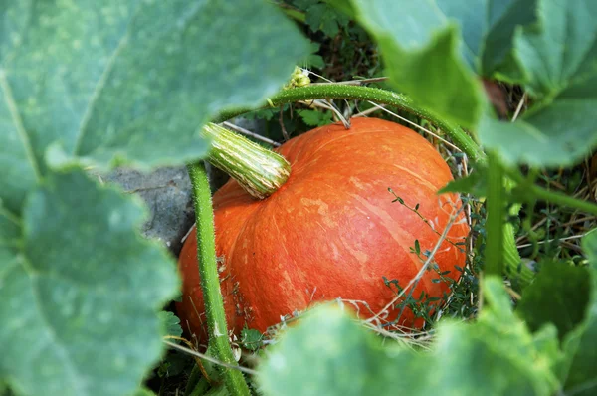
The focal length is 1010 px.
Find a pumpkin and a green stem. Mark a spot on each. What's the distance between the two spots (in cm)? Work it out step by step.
Pumpkin: pixel (330, 230), depth ≈ 77.6 cm
Green stem: pixel (408, 107), depth ≈ 80.4 cm
Difference in the image plane ≈ 11.5 cm
Depth difference = 80.4 − 77.6 = 2.8 cm
Straight-line distance = √(difference in the image plane² + depth difference²) = √(11.5² + 2.8²) = 11.8 cm
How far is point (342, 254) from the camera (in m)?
0.771
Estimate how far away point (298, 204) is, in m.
0.799
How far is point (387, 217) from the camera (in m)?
0.782
